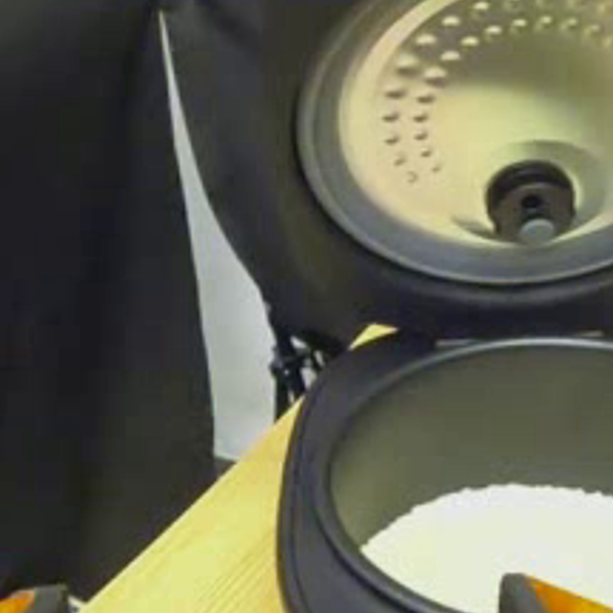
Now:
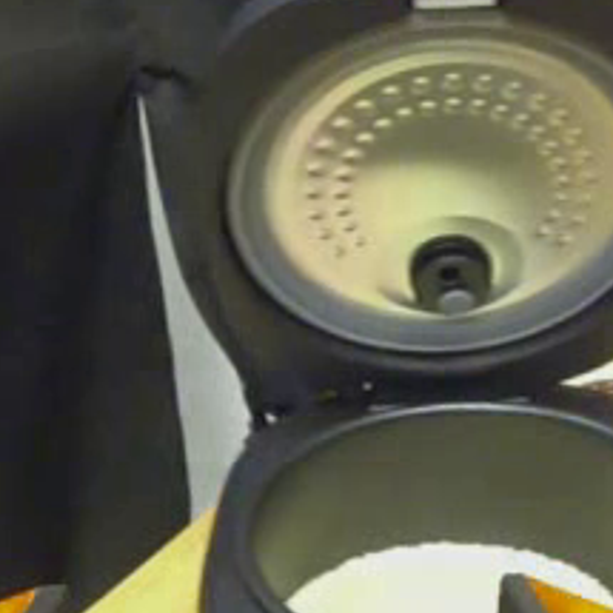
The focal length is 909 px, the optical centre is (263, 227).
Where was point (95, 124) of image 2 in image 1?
[116, 48]
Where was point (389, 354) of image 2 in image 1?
[463, 287]
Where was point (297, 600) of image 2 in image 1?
[372, 548]
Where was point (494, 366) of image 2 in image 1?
[573, 298]
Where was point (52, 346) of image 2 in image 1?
[76, 279]
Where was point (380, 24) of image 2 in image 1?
out of view
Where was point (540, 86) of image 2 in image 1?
out of view
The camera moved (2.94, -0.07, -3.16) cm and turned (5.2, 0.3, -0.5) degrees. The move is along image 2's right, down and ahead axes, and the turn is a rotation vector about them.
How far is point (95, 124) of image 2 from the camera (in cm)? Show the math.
In image 1: (116, 48)
Lens distortion: too large to triangulate
Depth ≈ 109.2 cm
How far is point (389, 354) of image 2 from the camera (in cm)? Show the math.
In image 1: (463, 287)
Lens distortion: too large to triangulate
Depth ≈ 45.6 cm
